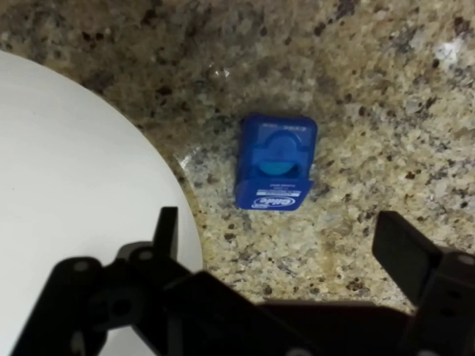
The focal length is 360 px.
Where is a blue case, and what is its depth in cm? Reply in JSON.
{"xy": [273, 184], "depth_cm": 20.3}
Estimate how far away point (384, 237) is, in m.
0.15
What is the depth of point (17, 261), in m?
0.23
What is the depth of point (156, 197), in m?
0.22
